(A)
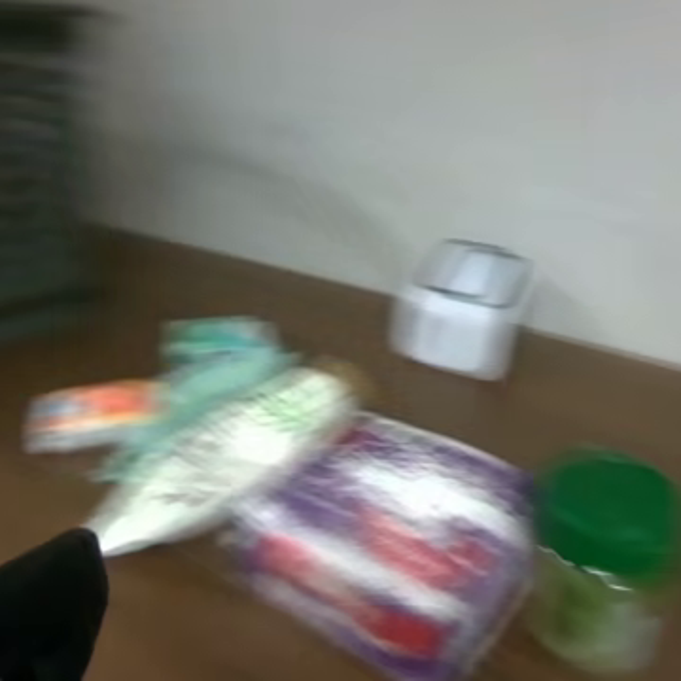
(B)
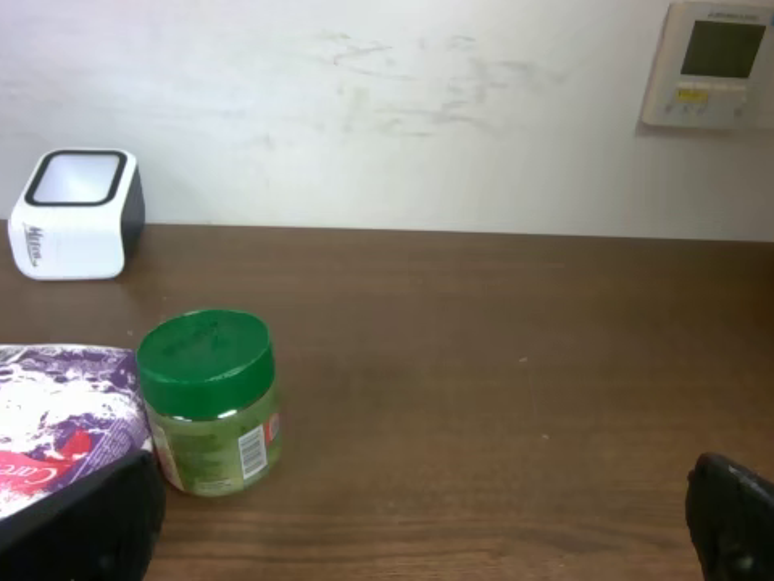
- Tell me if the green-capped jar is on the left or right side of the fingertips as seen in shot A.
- Right.
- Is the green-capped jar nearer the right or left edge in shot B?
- Left.
